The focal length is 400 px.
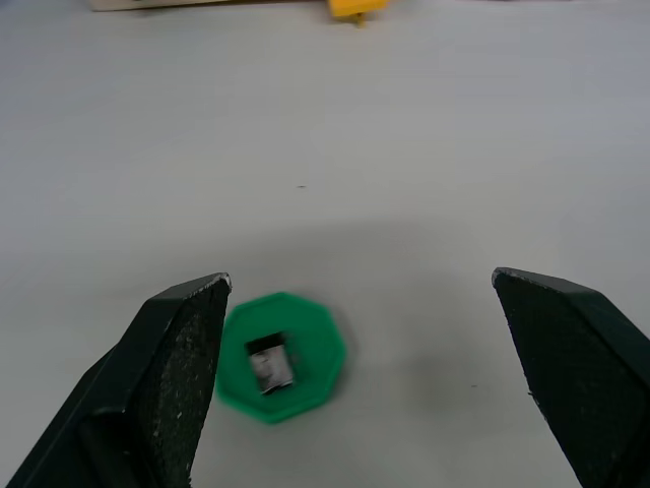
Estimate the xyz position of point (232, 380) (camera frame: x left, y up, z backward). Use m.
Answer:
(0.031, -0.045, -0.132)

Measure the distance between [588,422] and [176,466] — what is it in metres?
0.07

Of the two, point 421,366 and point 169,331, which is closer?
point 169,331

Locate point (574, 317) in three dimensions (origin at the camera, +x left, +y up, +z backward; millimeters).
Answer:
(-44, -13, -72)

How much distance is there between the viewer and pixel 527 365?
8.8cm

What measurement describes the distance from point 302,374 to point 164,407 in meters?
0.07

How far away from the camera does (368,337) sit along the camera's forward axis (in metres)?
0.14

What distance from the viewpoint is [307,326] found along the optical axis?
145mm

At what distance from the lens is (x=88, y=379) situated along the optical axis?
61 millimetres

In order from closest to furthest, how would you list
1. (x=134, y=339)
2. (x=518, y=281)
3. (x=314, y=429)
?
(x=134, y=339), (x=518, y=281), (x=314, y=429)

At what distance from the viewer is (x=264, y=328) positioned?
0.14 metres

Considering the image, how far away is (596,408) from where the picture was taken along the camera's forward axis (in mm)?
66

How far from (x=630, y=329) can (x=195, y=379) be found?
0.08 metres

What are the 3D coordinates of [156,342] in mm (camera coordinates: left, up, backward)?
(27, -16, -64)

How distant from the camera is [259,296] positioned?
158mm

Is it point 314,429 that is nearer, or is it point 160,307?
point 160,307

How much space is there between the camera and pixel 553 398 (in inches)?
3.08

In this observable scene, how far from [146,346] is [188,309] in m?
0.01

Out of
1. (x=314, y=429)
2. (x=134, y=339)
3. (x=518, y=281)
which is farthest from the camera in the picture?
(x=314, y=429)

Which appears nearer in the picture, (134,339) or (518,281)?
(134,339)

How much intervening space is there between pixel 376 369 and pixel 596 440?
75mm

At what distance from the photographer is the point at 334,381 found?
13.3 centimetres
